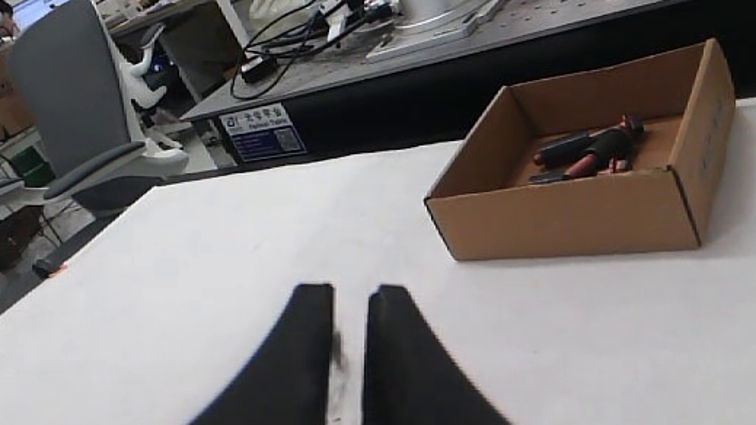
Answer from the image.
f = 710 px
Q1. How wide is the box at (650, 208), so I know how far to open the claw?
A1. around 18.1 centimeters

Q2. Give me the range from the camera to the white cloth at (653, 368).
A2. around 31.8 centimeters

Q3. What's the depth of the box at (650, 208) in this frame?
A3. around 37.0 centimeters

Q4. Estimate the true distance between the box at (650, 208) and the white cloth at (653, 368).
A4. around 8.7 centimeters

